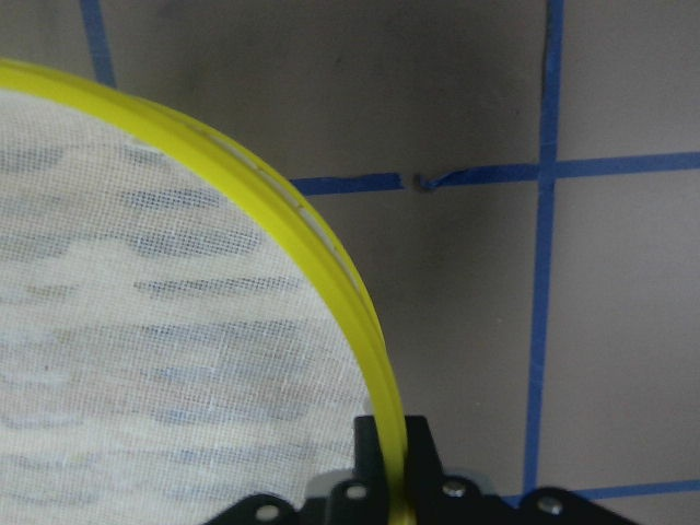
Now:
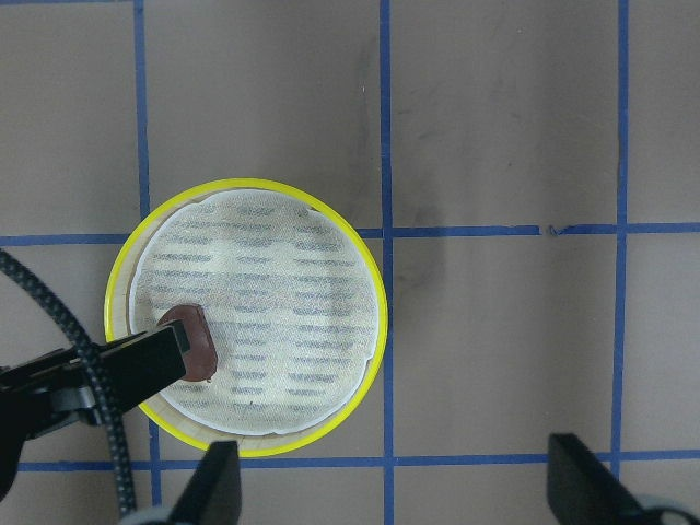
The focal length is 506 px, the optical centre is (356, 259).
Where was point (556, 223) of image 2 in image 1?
[429, 169]
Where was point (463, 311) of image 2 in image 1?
hidden
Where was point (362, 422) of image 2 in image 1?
hidden
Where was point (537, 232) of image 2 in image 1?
[395, 184]
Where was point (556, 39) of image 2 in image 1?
out of view
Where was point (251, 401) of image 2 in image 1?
out of view
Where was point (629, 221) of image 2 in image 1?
[560, 158]
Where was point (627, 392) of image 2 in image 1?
[546, 420]
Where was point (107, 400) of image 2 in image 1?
moved
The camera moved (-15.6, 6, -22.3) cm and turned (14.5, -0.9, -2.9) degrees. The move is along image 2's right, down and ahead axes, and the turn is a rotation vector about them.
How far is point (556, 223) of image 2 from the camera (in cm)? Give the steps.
Same point in image 1: (429, 169)
Lens distortion: small
With the camera's turn undone = (429, 169) rotated by (-14.5, 0.9, 2.9) degrees = (437, 302)
Shift in x = 437 - 556 = -119 px
Pixels from centre = 437 - 356 = 81 px
Depth = (focal length · move right - pixels from centre · move ahead) / shift = (506 · (-15.6) - 81 · (-22.3)) / (-119) = (-7893.6 - (-1806.3)) / (-119) = -6087.3 / (-119) = 51.2 cm
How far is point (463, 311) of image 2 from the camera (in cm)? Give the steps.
Same point in image 1: hidden, so can't triangulate
Estimated depth ≈ 51.8 cm
